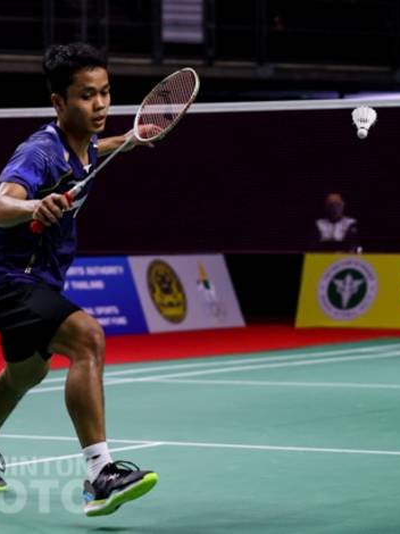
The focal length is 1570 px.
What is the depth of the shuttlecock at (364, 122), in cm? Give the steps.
Opposite edges: (364, 105), (364, 139)
Actual size ≈ 22.3 cm
Size in the image = 139 − 105 = 34 px
Depth = focal length × actual size ÷ size in the image = 1570 × 22.3 ÷ 34 = 1029.7 cm
